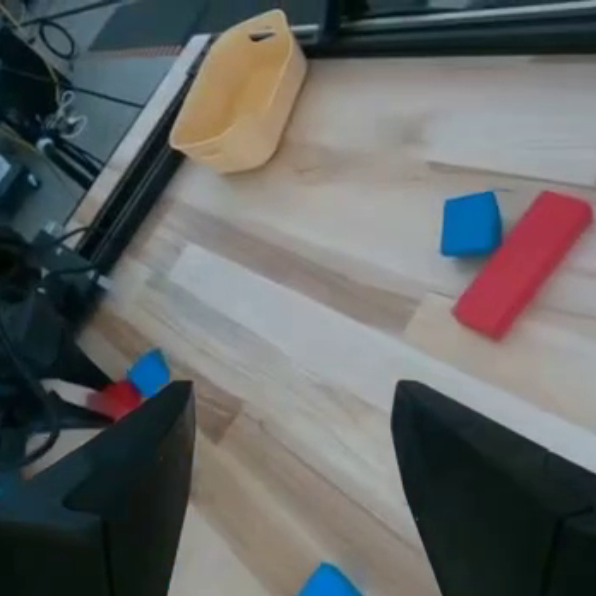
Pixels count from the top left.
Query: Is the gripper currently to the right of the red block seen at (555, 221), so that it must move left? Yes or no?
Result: no
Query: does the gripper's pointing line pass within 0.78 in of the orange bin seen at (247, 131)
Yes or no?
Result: no
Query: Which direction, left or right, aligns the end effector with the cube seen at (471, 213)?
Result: right
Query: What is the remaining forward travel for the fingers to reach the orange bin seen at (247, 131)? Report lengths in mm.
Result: 429 mm
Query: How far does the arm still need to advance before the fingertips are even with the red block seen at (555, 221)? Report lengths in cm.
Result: 21.4 cm
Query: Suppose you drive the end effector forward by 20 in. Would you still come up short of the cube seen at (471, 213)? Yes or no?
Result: no
